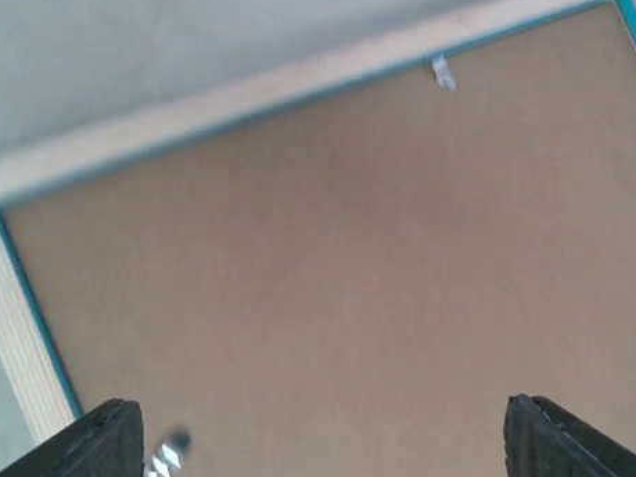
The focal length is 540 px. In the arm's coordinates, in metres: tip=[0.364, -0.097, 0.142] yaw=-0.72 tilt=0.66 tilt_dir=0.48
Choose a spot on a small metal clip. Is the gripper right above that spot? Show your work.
Small metal clip: pixel (445, 76)
Going straight down, the gripper lands at: (244, 373)
Gap right in the image ≈ 0.090 m
Gap up in the image ≈ 0.129 m
Image right, in the arm's axes = (cos(yaw), sin(yaw)) = (cos(-0.72), sin(-0.72)) = (0.752, -0.659)
Image up, in the arm's axes = (-sin(yaw), cos(yaw)) = (0.659, 0.752)
Move = gap right × image right + gap up × image up = 0.090 × (0.752, -0.659) + 0.129 × (0.659, 0.752) = (0.153, 0.038) m
Target = tip + move = (0.364, -0.097) + (0.153, 0.038) = (0.517, -0.059) m
Distance to move = √(0.153² + 0.038²) = 0.158 m
Lined up (within 0.02 m)? 0.158 ≥ 0.02, so no
